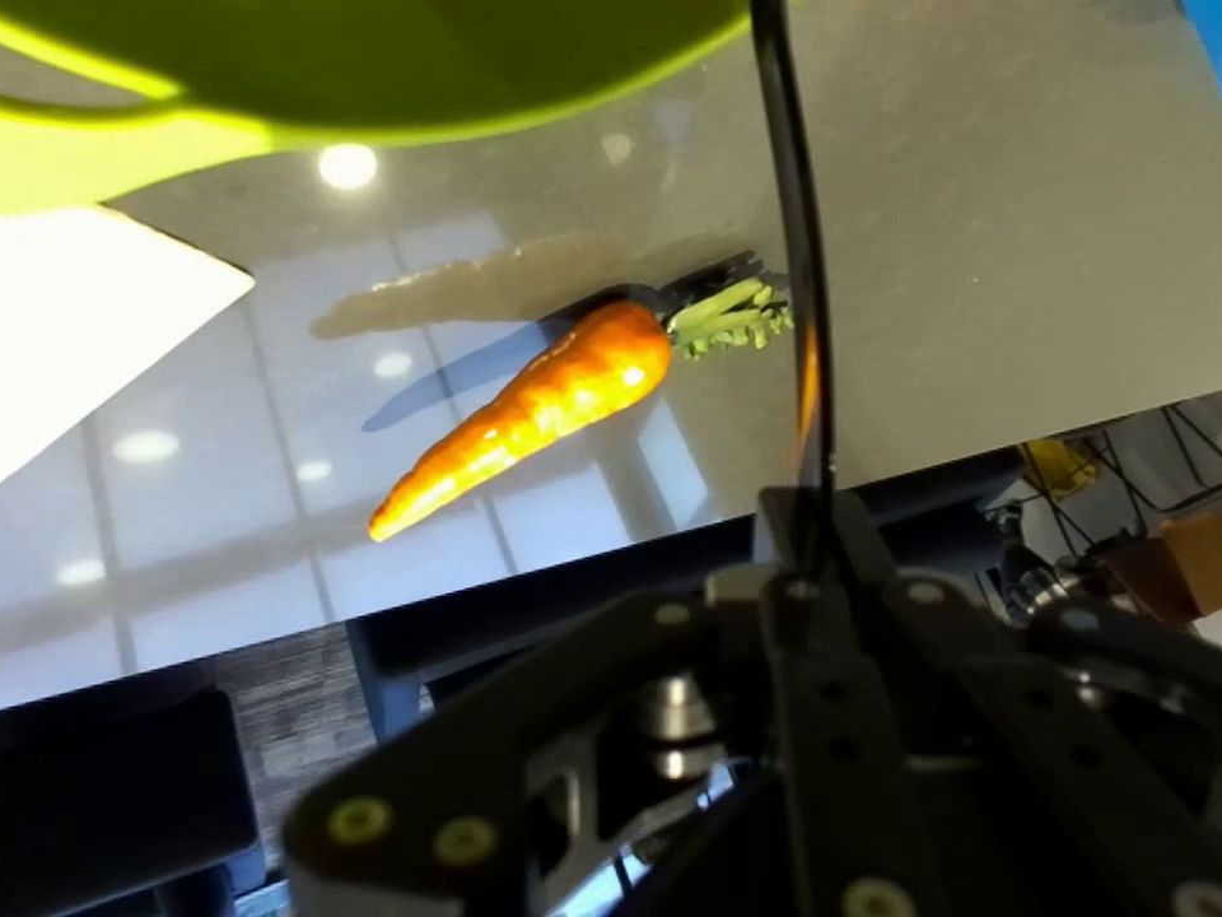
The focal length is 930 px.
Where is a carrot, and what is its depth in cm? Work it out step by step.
Pixel: (598, 371)
Edges: (372, 538), (658, 323)
Apparent size = sqrt((658 - 372)^2 + (538 - 323)^2) = 358 px
Physical size ≈ 14.1 cm
Depth = focal length * physical size / apparent size = 930 * 14.1 / 358 = 36.6 cm
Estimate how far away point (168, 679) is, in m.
2.82
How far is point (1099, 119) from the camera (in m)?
0.41
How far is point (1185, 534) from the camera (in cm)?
352.4
